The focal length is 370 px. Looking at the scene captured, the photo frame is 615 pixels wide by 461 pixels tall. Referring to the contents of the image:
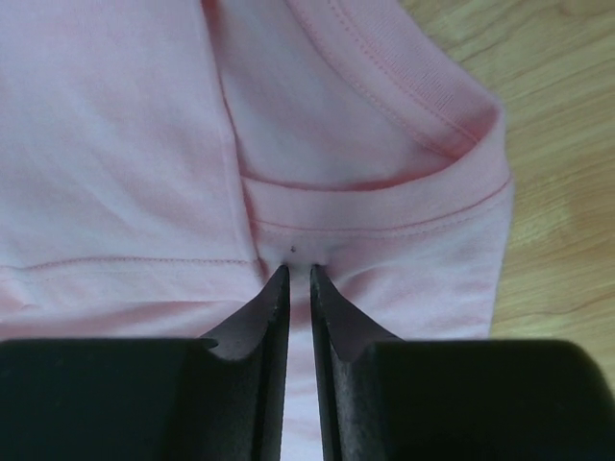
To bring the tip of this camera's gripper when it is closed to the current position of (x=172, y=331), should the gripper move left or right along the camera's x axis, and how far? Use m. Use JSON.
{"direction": "left", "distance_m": 0.059}

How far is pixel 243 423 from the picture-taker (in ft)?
0.186

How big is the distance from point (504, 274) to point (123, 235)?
147 mm

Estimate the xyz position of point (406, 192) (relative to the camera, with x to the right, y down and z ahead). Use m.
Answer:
(0.034, -0.012, 0.122)

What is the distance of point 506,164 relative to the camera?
0.374 feet

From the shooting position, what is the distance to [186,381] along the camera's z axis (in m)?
0.033

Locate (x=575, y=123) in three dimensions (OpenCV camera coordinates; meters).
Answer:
(0.082, -0.032, 0.111)

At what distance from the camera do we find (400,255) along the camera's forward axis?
13.5cm

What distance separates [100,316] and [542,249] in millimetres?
188

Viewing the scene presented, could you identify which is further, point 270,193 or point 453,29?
point 270,193

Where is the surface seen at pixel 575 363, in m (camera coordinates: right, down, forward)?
(0.024, 0.012, 0.033)

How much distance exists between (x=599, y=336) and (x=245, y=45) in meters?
0.178

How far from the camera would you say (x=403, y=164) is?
4.77 inches

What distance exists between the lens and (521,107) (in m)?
0.110

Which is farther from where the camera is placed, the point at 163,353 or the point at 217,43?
the point at 217,43

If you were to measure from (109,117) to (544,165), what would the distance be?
0.140 metres

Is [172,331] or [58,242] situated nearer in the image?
[58,242]

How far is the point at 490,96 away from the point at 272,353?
9.3 centimetres

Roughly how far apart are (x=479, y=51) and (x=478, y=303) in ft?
0.307

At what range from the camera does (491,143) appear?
0.110m

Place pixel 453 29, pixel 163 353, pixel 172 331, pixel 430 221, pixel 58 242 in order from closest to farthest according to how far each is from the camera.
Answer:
pixel 163 353, pixel 453 29, pixel 430 221, pixel 58 242, pixel 172 331

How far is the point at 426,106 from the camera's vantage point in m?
0.110

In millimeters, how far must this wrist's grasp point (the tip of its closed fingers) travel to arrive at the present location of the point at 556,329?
110

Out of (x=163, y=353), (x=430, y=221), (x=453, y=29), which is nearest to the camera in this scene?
(x=163, y=353)

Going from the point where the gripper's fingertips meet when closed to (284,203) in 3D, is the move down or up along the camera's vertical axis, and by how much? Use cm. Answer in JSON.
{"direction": "up", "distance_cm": 2.9}

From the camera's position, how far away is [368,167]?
12.3 centimetres

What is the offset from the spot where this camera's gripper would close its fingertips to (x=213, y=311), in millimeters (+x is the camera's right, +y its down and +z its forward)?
(-38, 16, 15)
